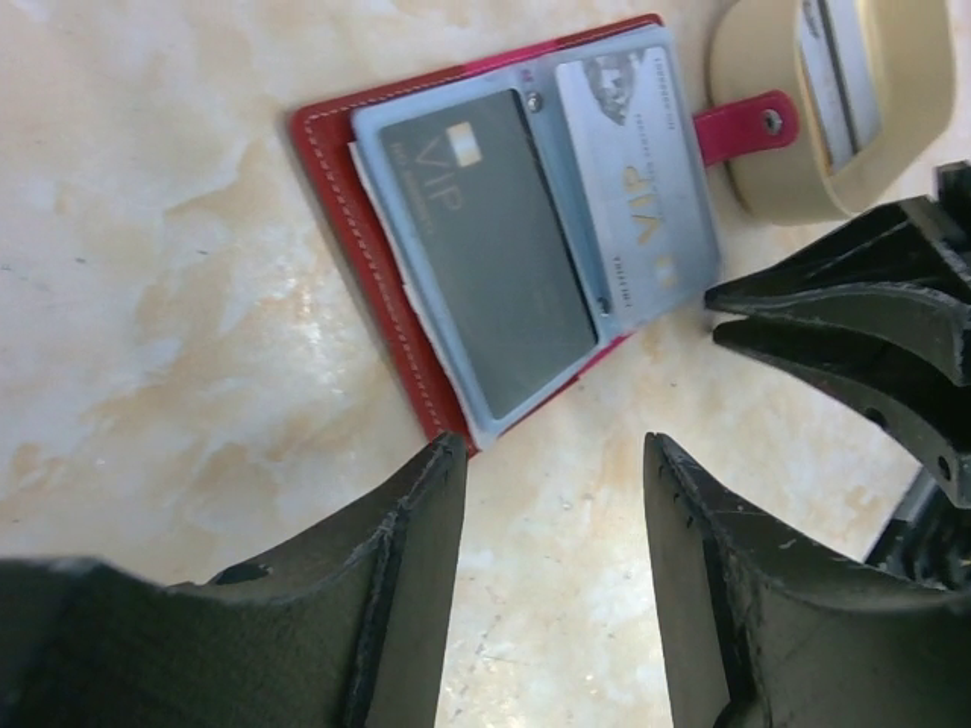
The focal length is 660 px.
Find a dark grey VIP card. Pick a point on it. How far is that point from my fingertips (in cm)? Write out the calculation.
Where the fingertips would meet: at (552, 449), depth ≈ 14.9 cm
Dark grey VIP card: at (458, 152), depth ≈ 18.0 cm
Ahead = object depth - fingertip depth = 18.0 - 14.9 = 3.1 cm
Right of the fingertips ≈ -2.6 cm
Down from the fingertips ≈ -7.8 cm
Total distance = √(ahead² + right² + down²) = √(3.1² + (-2.6)² + (-7.8)²) = 8.8 cm
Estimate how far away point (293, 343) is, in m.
0.16
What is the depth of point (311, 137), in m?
0.16
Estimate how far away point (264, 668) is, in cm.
5.1
